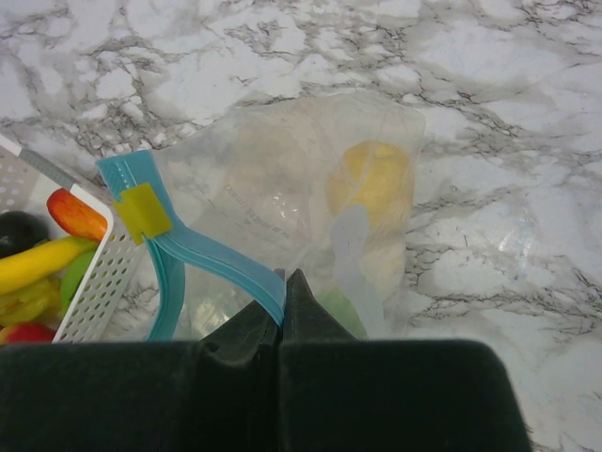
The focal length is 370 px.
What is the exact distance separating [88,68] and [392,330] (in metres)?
0.490

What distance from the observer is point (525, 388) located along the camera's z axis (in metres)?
0.341

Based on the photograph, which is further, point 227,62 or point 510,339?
point 227,62

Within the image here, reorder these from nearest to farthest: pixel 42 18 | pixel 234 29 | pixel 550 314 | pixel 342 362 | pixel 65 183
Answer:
pixel 342 362 → pixel 550 314 → pixel 65 183 → pixel 234 29 → pixel 42 18

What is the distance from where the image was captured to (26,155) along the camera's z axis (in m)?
0.386

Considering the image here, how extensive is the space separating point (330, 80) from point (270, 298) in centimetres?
34.2

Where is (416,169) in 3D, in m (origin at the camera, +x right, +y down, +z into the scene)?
(0.113, -0.059, 0.371)

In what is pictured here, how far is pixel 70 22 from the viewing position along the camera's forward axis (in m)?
0.482

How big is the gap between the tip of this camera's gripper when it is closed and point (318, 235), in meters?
0.239

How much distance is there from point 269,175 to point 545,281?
0.950 feet

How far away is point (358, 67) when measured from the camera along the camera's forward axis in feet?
1.275

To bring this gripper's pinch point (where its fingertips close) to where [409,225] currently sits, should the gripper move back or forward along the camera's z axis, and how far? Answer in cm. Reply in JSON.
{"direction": "forward", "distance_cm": 22.2}

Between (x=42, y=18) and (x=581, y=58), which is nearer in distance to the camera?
(x=581, y=58)

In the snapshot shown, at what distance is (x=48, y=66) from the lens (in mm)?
488

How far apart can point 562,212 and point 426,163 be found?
131 millimetres

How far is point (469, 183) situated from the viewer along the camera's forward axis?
359 mm

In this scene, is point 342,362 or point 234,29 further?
point 234,29

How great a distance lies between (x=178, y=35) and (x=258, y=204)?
9.20 inches

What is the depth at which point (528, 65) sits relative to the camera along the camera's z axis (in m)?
0.350

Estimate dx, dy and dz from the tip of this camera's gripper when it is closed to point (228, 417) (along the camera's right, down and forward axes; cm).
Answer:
(-0.4, 0.5, -10.1)

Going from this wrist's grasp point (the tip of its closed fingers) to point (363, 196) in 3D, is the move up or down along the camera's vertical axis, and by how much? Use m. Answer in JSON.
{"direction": "up", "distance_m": 0.051}

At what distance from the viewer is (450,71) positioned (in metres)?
0.367

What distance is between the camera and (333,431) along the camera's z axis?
29 millimetres

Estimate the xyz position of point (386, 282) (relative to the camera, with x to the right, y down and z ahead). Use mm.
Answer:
(82, 55, 367)

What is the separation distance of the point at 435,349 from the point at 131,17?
0.556 m

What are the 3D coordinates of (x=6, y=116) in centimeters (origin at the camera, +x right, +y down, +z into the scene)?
(-40.9, -15.4, 50.2)

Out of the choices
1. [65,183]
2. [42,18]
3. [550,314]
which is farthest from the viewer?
[42,18]
